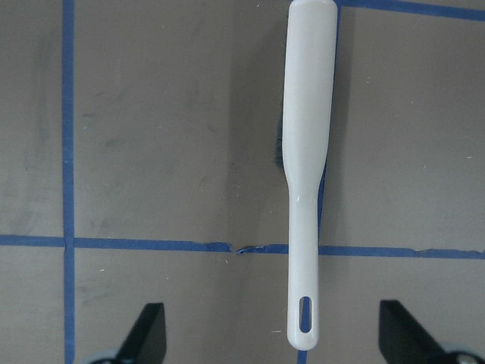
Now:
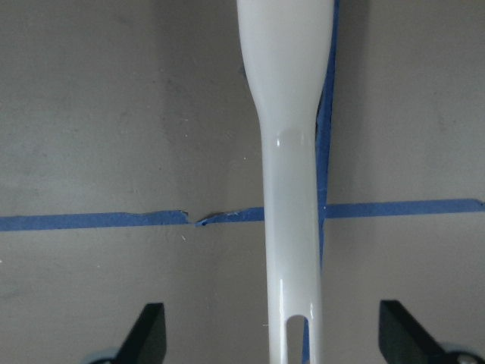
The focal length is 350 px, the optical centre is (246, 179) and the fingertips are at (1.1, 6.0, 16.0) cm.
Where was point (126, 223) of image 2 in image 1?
[192, 248]
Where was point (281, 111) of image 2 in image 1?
[302, 184]
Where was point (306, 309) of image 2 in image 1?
[311, 296]
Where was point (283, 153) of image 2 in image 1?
[302, 207]
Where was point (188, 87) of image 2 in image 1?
[242, 167]
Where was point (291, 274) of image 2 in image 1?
[303, 273]
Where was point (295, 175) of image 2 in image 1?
[307, 219]
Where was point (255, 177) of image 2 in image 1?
[275, 224]
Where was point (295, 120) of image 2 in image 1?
[309, 190]
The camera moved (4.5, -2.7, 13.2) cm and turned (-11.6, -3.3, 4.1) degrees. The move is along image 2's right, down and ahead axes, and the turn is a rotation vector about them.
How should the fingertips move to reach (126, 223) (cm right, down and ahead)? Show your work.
In image 1: (192, 248)
Lens distortion: small
Without the rotation = (192, 248) rotated by (11.6, 3.3, -4.1) degrees = (216, 179)
Shift in x = 216 - 126 = 90 px
Pixels from centre = 216 - 246 = -30 px
Depth = (focal length × move right - pixels from centre × move ahead) / shift = (350 × 4.5 - (-30) × 13.2) / 90 = (1575 - (-396)) / 90 = 1971 / 90 = 21.9 cm
Right of the camera = (x - centre x) × depth / focal length = (126 - 246) × 21.9 / 350 = -7.5 cm
Down from the camera = (y - centre y) × depth / focal length = (223 - 179) × 21.9 / 350 = 2.8 cm
Offset = (right, down, depth) - fingertips = (-7.5, 2.8, 21.9) - (1.1, 6.0, 16.0) = (-8.6, -3.2, 5.9) cm
Between the fingers? no
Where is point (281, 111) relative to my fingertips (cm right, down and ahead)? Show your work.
In image 1: (302, 184)
Lens distortion: small
Without the rotation = (302, 184) rotated by (11.6, 3.3, -4.1) degrees = (322, 107)
Shift in x = 322 - 281 = 41 px
Pixels from centre = 322 - 246 = 76 px
Depth = (focal length × move right - pixels from centre × move ahead) / shift = (350 × 4.5 - 76 × 13.2) / 41 = (1575 - 1003.2) / 41 = 571.8 / 41 = 13.9 cm
Right of the camera = (x - centre x) × depth / focal length = (281 - 246) × 13.9 / 350 = 1.4 cm
Down from the camera = (y - centre y) × depth / focal length = (111 - 179) × 13.9 / 350 = -2.7 cm
Offset = (right, down, depth) - fingertips = (1.4, -2.7, 13.9) - (1.1, 6.0, 16.0) = (0.3, -8.7, -2.1) cm
Between the fingers? no
